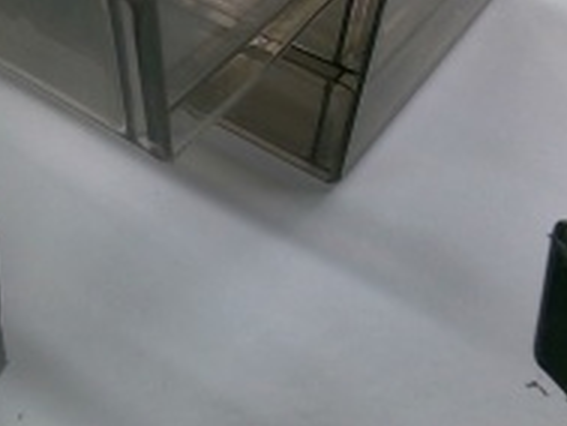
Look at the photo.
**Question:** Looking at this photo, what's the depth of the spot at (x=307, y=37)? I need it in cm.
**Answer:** 15.5 centimeters

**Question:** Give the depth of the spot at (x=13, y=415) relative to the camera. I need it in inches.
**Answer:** 5.3 inches

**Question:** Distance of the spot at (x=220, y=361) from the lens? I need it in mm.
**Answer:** 147 millimeters

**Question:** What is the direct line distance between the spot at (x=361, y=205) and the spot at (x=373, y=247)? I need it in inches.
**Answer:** 0.6 inches

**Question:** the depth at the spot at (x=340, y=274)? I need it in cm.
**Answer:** 16.6 centimeters

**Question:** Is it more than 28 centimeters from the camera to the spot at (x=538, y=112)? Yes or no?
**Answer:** no

